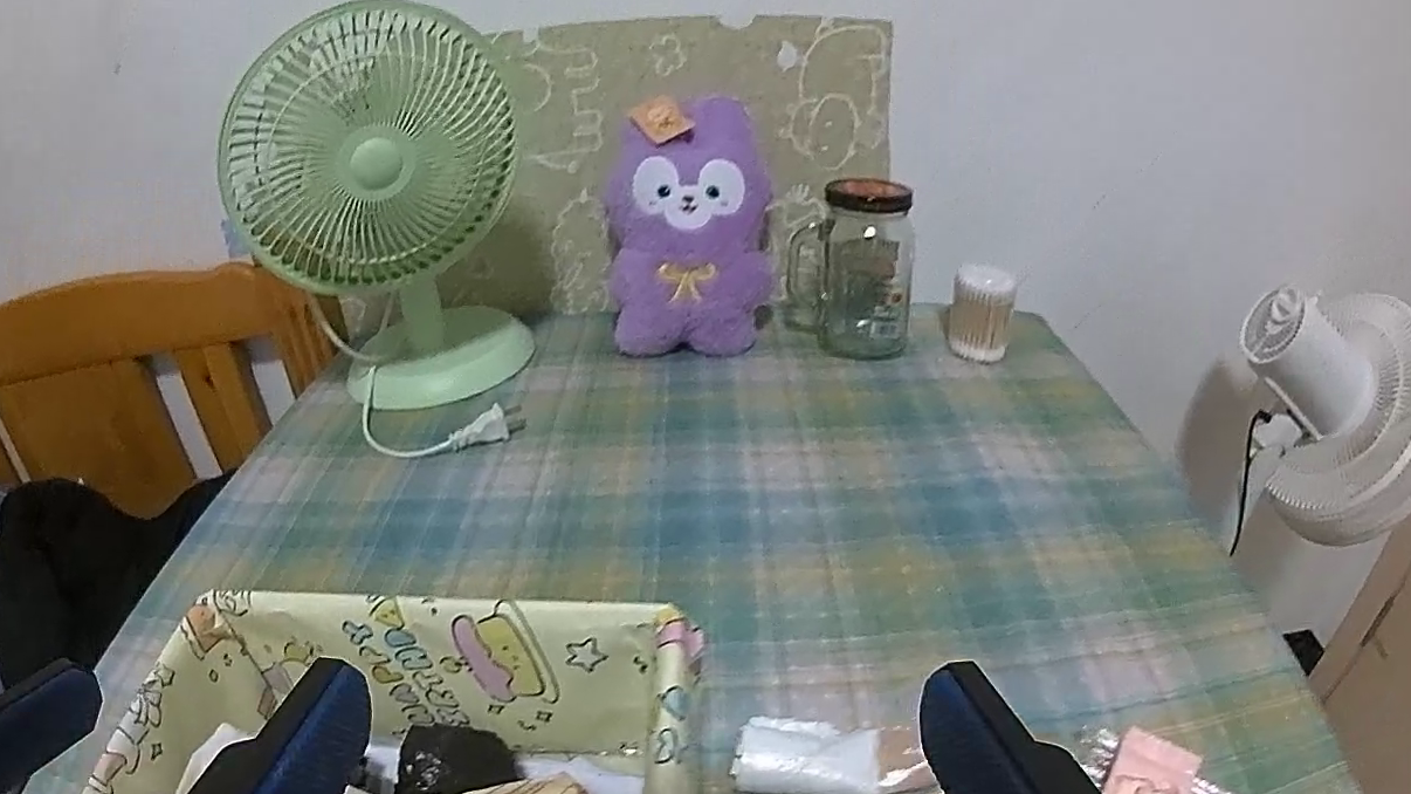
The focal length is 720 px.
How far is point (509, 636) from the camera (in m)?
0.242
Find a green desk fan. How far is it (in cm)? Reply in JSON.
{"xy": [366, 141], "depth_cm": 40.8}
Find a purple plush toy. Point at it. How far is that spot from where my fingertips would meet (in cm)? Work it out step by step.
Where the fingertips would meet: pixel (650, 669), depth ≈ 12.9 cm
Purple plush toy: pixel (685, 204), depth ≈ 55.2 cm
Forward = object depth − fingertip depth = 55.2 − 12.9 = 42.3 cm
Right of the fingertips ≈ 3.2 cm
Down from the fingertips ≈ -25.0 cm
Total distance = √(forward² + right² + down²) = √(42.3² + 3.2² + (-25.0)²) = 49.2 cm
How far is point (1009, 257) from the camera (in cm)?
63.1
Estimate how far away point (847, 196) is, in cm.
51.5
